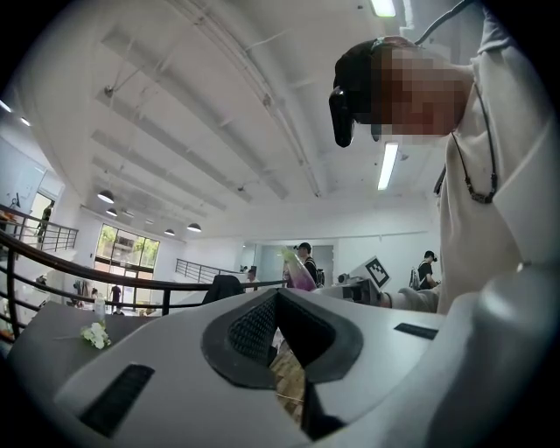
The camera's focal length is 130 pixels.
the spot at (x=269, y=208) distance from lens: 15.9ft
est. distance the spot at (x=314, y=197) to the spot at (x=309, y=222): 2.8ft
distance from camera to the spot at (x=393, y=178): 8.1ft
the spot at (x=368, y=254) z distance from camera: 9.4ft
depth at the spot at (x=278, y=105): 5.1ft
